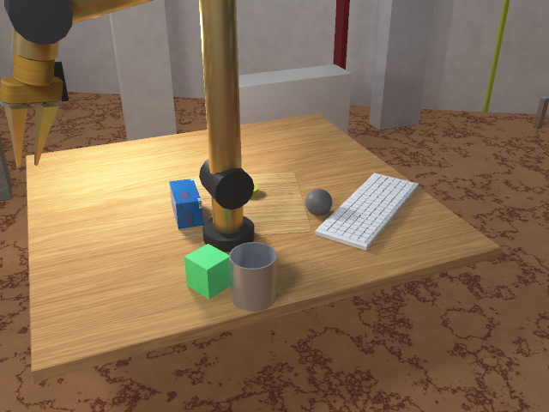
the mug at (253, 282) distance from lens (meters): 1.02
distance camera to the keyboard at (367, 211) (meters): 1.36
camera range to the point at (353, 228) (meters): 1.29
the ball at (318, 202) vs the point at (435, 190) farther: point at (435, 190)
